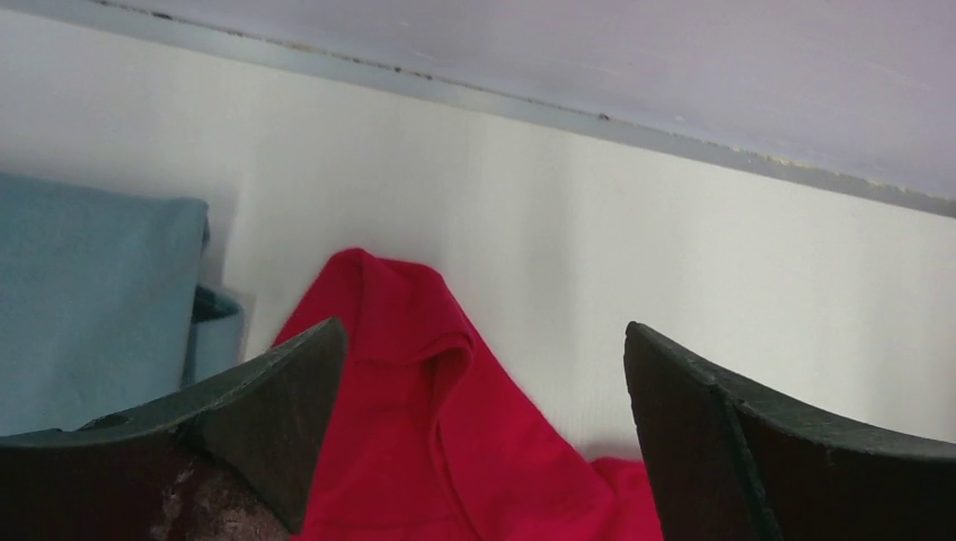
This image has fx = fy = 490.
If the gripper were to line up with the red cloth located at <449, 464>, would it shift left or right? Format: JSON Answer: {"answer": "left"}
